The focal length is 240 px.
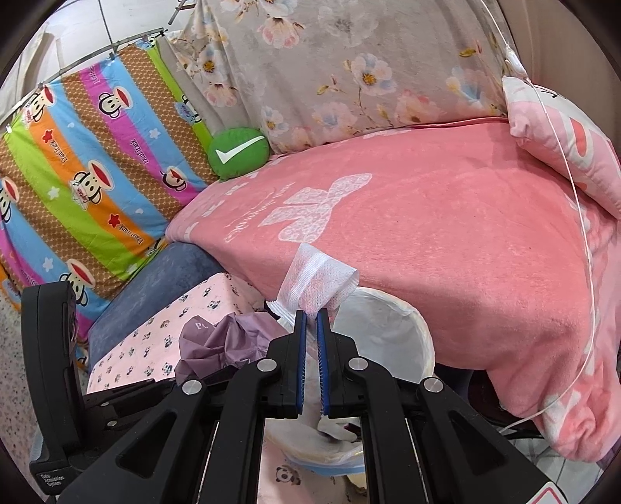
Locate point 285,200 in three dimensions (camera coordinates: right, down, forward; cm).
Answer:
(-7.4, -16.9, 65.0)

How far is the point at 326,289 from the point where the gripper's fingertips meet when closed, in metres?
0.024

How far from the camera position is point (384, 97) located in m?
0.678

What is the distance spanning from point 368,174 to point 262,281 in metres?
0.379

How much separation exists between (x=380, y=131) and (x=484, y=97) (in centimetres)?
43.7

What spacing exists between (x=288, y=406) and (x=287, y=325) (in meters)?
0.090

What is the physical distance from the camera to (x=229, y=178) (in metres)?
1.236

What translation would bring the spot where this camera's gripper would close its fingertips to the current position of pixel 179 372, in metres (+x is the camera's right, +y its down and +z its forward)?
(-0.105, 0.051, 0.024)

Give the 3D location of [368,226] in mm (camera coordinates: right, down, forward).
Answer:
(98, -60, 406)

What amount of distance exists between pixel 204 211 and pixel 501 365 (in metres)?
1.097

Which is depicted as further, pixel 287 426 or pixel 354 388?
pixel 287 426

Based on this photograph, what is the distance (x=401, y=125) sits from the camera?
74.8 centimetres

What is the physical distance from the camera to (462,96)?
0.513 m

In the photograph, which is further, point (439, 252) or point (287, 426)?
point (439, 252)

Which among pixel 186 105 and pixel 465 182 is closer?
pixel 465 182

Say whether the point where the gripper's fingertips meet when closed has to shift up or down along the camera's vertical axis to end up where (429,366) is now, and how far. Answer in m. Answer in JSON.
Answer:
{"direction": "down", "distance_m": 0.075}

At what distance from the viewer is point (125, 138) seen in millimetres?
774

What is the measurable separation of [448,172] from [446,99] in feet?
1.295

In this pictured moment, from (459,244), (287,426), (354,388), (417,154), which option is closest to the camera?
(354,388)

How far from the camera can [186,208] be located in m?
1.104

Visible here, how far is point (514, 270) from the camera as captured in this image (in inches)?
8.66

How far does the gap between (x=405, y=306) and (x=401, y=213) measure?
183 millimetres

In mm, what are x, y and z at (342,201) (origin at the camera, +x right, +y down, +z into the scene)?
(67, -130, 508)

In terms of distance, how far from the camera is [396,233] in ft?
1.194

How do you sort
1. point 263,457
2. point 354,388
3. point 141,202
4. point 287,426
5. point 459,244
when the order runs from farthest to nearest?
point 141,202, point 459,244, point 287,426, point 263,457, point 354,388

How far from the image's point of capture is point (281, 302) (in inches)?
6.35

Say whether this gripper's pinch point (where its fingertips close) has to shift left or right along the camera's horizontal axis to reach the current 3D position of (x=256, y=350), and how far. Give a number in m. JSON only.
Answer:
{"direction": "left", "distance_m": 0.037}
